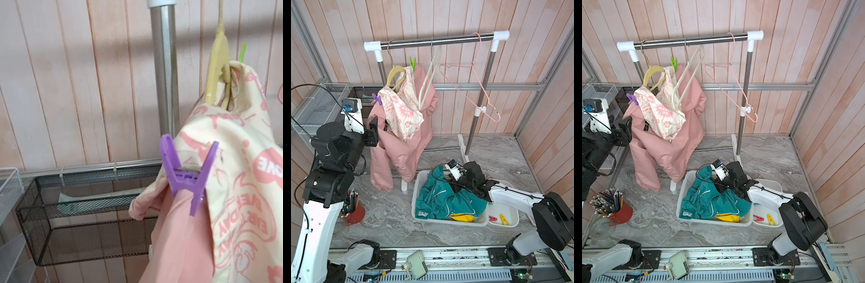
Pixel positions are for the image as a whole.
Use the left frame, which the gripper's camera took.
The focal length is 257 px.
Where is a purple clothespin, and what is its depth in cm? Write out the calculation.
Pixel: (186, 179)
Opposite edges: (163, 166), (207, 179)
Size in pixels = √((207 − 163)² + (179 − 166)²) = 46 px
Real size ≈ 2.3 cm
Depth = focal length × real size / size in pixels = 257 × 2.3 / 46 = 12.8 cm
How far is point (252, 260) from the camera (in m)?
0.171
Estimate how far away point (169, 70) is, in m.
0.211
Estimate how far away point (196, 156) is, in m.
0.148
